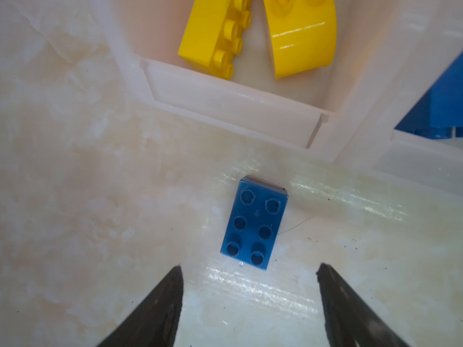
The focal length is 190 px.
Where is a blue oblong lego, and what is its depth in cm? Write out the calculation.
Pixel: (254, 222)
Edge pixels: (230, 215), (278, 229)
Apparent size = √((278 − 230)² + (229 − 215)²) = 50 px
Real size ≈ 3.1 cm
Depth = focal length × real size / apparent size = 190 × 3.1 / 50 = 11.8 cm
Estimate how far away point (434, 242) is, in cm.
12.9
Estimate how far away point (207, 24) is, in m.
0.105
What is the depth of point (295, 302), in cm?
14.2
